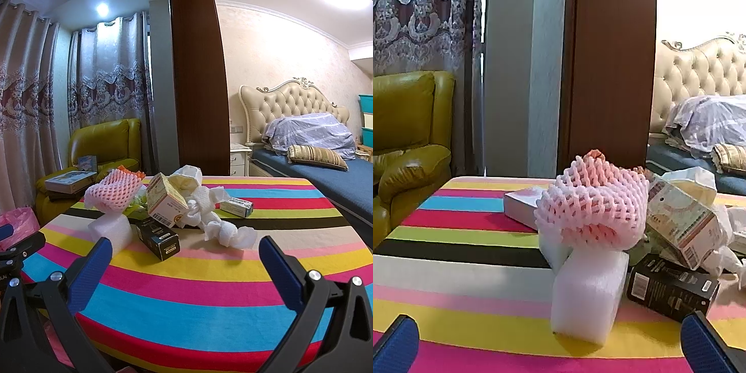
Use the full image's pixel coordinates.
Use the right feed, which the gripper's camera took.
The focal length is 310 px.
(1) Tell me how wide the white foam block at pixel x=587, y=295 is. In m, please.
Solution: It measures about 0.055 metres.
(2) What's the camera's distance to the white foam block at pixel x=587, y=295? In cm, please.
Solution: Around 23.5 centimetres.
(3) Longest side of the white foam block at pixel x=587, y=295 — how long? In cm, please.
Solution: around 8.0 centimetres
